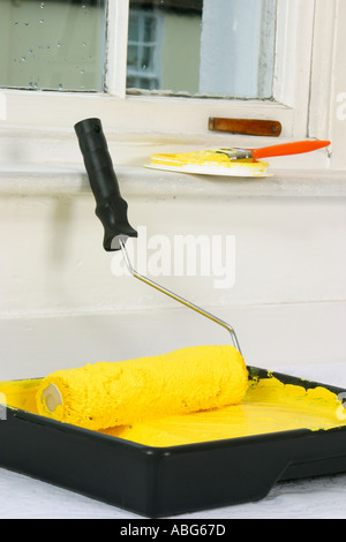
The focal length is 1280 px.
**Question:** For a two-finger grasp, how wide is the paint roller?
(a) 0.1 ft (b) 0.4 ft (c) 0.7 ft (d) 0.2 ft
**Answer:** c

**Question:** which is deeper the paint roller or the orange brush handle seen at (x=288, y=149)
(a) the orange brush handle (b) the paint roller
**Answer:** a

**Question:** How far into the scene is the black roller handle seen at (x=104, y=183), counting from the camera?
(a) 4.7 ft (b) 7.8 ft
**Answer:** a

**Question:** Check the length of the black roller handle seen at (x=104, y=183).
(a) 0.3 ft (b) 0.8 ft (c) 0.2 ft (d) 0.5 ft
**Answer:** d

**Question:** How wide should I open the fingers to get around the black roller handle seen at (x=104, y=183), in feet?
**Answer:** 0.1 ft.

